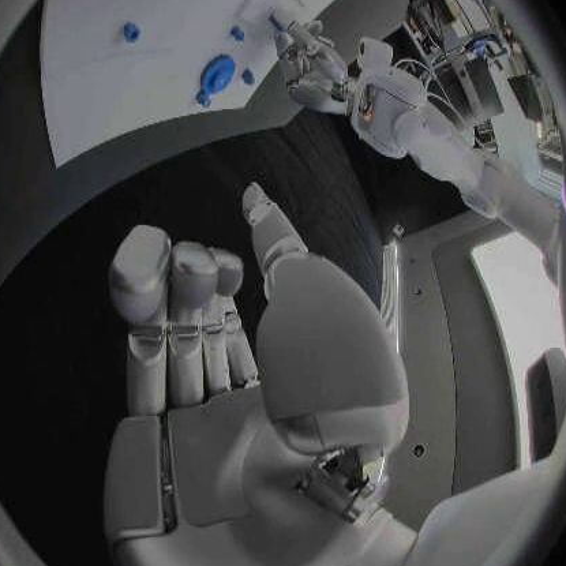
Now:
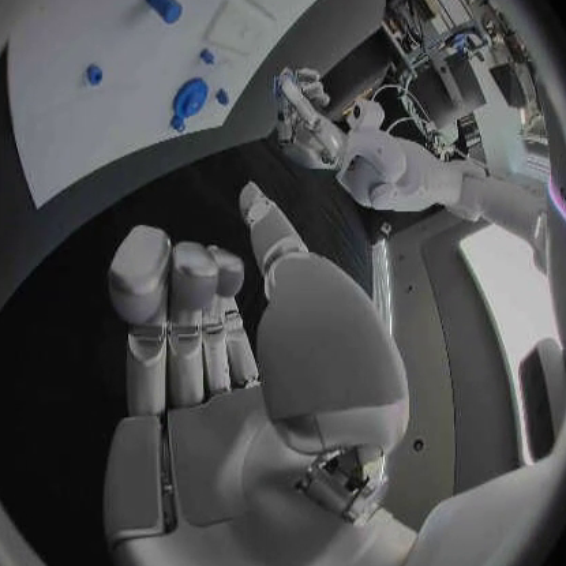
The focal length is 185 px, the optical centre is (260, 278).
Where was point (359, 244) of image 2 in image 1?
[370, 243]
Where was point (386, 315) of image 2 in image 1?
[393, 317]
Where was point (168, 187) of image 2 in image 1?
[184, 168]
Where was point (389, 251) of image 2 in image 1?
[400, 253]
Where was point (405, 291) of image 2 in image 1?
[414, 294]
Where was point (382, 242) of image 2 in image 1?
[394, 243]
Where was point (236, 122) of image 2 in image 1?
[258, 105]
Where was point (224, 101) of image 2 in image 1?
[249, 81]
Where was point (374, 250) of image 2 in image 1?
[385, 250]
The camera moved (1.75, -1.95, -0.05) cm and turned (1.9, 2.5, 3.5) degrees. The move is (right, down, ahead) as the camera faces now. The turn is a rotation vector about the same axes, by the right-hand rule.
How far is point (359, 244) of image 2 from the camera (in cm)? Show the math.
In image 1: (370, 243)
Lens distortion: too large to triangulate
Depth ≈ 216.8 cm
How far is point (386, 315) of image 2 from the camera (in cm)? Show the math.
In image 1: (393, 317)
Lens distortion: too large to triangulate
Depth ≈ 168.5 cm
